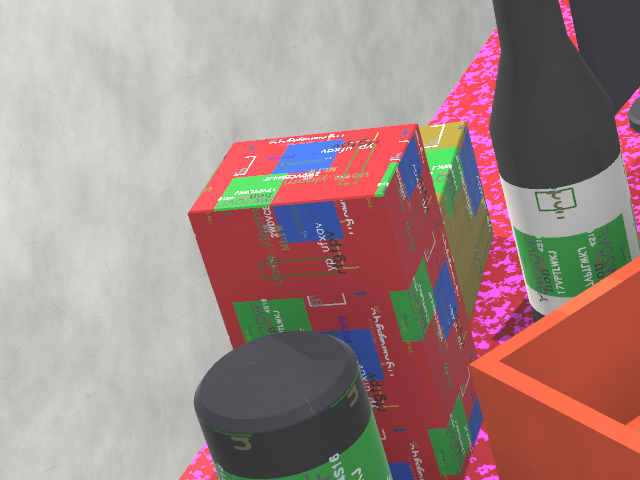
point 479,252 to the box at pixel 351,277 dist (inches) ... 8.7
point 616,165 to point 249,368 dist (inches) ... 8.2
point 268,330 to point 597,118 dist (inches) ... 7.2
